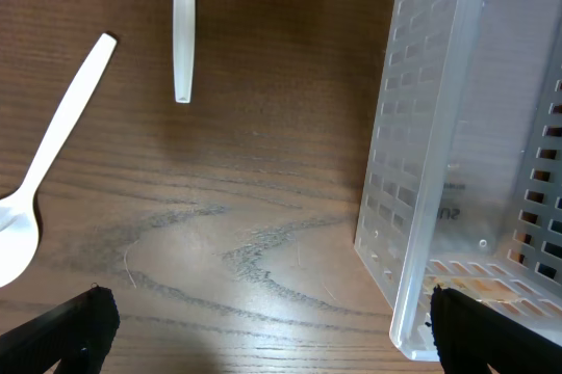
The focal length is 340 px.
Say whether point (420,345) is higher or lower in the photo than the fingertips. lower
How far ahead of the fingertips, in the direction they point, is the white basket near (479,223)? 12.1 centimetres
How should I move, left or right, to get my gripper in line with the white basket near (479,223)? right
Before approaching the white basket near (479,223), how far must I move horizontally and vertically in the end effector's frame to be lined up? 14.0 centimetres right / 4.9 centimetres down
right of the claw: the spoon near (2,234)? no
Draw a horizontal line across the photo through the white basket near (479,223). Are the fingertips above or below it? below
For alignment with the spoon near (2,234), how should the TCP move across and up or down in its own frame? 15.2 centimetres left / 3.6 centimetres down
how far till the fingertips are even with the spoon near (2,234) 8.8 centimetres
